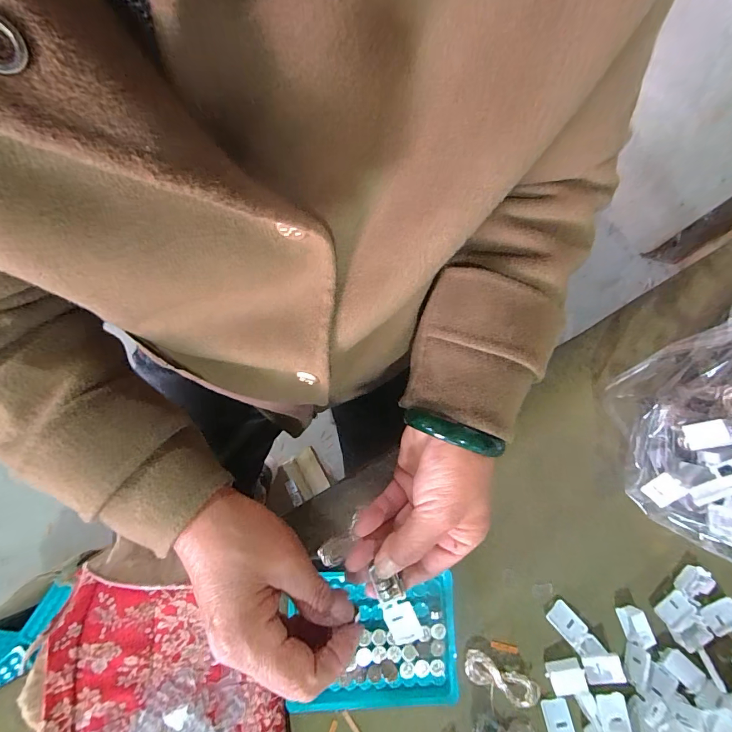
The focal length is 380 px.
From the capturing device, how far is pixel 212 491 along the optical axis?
22.6 centimetres

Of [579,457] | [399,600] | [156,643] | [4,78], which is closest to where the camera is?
[4,78]

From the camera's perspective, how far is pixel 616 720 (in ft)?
0.894

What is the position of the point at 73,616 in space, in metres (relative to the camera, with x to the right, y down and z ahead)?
(-0.216, 0.185, 0.278)

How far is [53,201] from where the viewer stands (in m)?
0.144

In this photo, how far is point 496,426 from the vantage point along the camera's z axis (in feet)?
0.758

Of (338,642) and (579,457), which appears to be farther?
(579,457)

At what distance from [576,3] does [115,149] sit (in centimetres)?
15.5

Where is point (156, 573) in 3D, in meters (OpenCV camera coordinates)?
(-0.164, 0.162, 0.293)

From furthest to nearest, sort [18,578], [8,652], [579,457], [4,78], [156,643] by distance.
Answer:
[18,578] > [8,652] > [579,457] > [156,643] > [4,78]

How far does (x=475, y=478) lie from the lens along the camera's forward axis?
0.232 m

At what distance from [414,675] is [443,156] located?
0.351 meters

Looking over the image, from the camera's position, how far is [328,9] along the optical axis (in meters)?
0.110

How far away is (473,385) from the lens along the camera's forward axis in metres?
0.239

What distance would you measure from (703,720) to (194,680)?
14.40 inches

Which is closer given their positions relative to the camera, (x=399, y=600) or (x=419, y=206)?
(x=419, y=206)

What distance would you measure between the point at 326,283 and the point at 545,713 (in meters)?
0.363

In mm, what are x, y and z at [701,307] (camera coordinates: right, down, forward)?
(328, -57, 367)

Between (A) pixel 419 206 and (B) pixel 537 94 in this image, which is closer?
(B) pixel 537 94

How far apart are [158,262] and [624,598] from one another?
1.367 ft

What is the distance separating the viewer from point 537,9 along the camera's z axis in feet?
0.432

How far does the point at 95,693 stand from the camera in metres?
0.265

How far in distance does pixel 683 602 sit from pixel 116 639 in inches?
17.34
